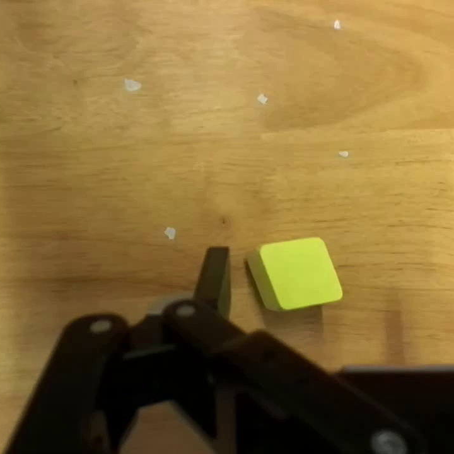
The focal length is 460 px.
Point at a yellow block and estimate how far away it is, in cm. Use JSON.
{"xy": [301, 274], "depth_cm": 21.2}
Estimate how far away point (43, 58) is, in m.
0.218
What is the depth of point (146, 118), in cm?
22.8
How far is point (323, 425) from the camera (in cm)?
7.2
